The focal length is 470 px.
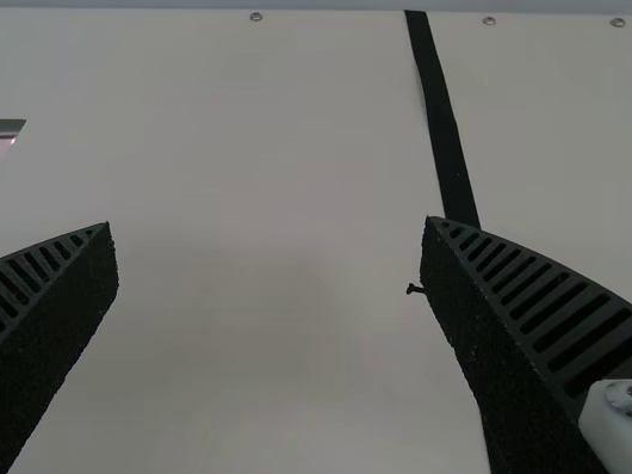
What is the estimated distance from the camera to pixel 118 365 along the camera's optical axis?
0.28 m

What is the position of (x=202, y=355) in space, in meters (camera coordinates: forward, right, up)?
(0.282, -0.069, -0.072)

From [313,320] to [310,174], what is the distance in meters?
0.13

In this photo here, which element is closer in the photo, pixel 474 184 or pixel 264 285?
pixel 264 285

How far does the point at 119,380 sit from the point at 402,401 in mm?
165

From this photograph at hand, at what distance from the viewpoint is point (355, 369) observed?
27.9 cm

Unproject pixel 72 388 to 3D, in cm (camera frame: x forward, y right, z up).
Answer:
(26.7, -14.3, -8.9)

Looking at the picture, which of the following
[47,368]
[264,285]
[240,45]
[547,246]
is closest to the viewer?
[47,368]

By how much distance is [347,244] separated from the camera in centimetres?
33.5

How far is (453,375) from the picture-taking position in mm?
279

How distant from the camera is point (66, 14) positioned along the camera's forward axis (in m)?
0.52

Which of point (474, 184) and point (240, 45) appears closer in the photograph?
point (474, 184)

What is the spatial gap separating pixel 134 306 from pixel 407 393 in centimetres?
17.9

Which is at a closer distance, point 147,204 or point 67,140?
point 147,204

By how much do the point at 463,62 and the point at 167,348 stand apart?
0.39 m

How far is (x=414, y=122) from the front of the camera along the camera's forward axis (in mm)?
416

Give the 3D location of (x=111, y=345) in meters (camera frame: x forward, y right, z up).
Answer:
(0.284, -0.126, -0.067)

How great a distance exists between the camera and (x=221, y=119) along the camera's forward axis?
413mm

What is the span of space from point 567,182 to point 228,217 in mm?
267

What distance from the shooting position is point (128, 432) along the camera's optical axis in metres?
0.25

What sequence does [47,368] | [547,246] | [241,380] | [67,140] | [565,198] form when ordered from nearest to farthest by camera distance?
[47,368] < [241,380] < [547,246] < [565,198] < [67,140]

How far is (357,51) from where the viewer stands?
48.2 cm

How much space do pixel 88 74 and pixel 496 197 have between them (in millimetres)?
396
